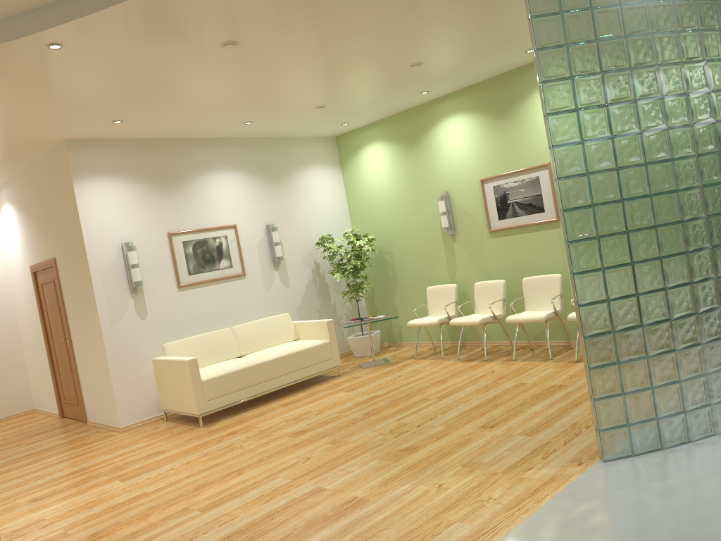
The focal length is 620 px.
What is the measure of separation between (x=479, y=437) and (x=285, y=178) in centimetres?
535

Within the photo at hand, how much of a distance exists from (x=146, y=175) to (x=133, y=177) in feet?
0.56

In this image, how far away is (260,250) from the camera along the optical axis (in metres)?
8.62

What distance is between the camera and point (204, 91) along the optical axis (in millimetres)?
6075

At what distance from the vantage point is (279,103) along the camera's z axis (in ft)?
23.2

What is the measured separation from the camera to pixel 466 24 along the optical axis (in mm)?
5463

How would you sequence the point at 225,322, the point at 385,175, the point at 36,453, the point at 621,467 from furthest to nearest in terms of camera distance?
the point at 385,175 > the point at 225,322 > the point at 36,453 > the point at 621,467

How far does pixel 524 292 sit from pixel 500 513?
433 cm

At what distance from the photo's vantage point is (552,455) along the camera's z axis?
419 centimetres

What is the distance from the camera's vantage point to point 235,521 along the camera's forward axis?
4.03m

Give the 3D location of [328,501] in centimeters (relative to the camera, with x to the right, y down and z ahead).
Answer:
(-21, 151, 409)

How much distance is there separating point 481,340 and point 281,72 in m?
4.42

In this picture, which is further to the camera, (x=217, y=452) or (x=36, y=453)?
(x=36, y=453)

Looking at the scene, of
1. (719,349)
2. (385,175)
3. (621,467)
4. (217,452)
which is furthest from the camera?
(385,175)

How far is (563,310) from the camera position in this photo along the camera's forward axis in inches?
293

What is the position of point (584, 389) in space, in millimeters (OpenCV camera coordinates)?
(1991, 1059, 5543)

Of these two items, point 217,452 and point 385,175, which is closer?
point 217,452

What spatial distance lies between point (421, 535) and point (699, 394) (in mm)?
2051

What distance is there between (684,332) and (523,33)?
342 cm

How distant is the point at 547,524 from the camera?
3276 millimetres

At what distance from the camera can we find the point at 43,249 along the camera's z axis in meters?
8.03

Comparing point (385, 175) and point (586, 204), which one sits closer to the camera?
point (586, 204)

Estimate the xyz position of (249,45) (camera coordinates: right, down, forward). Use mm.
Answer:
(-893, -1811, 5028)
